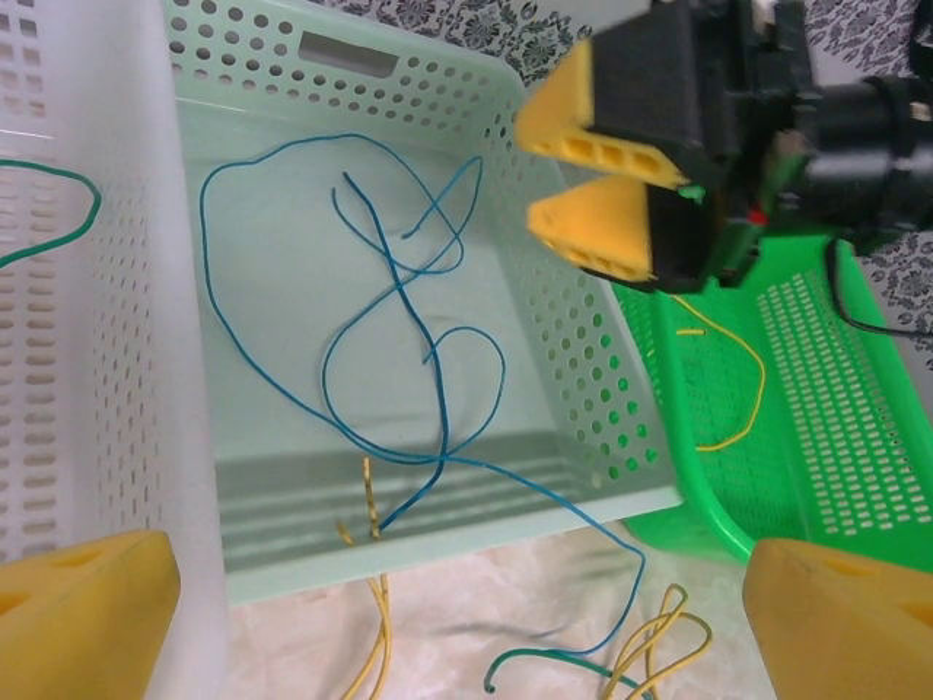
If the white basket located at (x=88, y=365) were pushed a little toward the right edge of the frame, would it get farther from the centre?
=> no
Which side should I shove the white basket located at (x=88, y=365) from, right or left, so it slides out of the frame across the more distant side edge?
=> left
